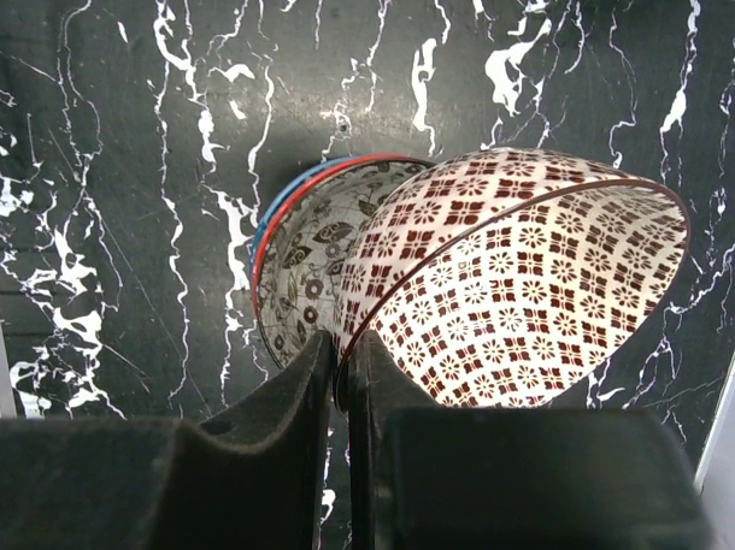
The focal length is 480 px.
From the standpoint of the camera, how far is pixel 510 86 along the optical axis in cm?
29.6

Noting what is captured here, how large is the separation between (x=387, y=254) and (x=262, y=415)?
0.051m

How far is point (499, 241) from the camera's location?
0.574ft

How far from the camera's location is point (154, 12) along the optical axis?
255mm

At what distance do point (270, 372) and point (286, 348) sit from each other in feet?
0.435

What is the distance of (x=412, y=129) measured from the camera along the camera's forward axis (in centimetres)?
29.4

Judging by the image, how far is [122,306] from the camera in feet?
0.968

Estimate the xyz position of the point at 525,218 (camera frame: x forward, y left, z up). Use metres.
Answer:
(0.168, -0.056, 0.020)

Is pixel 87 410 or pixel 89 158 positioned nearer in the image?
pixel 89 158

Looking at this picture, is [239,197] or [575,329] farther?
[239,197]

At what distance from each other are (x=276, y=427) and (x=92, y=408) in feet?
0.985

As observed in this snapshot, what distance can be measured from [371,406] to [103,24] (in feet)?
0.889

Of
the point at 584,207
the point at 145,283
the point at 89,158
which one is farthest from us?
the point at 145,283

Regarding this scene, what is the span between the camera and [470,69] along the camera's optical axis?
29.0 centimetres

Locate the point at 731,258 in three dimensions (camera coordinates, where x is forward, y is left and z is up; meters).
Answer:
(0.358, -0.279, 0.013)

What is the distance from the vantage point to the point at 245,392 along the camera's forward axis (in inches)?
12.78

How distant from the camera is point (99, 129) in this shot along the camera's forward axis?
0.266 meters

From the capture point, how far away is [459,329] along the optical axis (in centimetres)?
18.6

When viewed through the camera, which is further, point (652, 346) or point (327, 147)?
point (652, 346)

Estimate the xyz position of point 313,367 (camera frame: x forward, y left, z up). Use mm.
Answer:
(106, 12, -21)

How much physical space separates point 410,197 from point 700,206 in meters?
0.321

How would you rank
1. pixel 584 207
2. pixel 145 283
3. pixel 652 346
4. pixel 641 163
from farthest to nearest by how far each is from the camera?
pixel 652 346
pixel 641 163
pixel 145 283
pixel 584 207

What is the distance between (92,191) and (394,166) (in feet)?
0.625
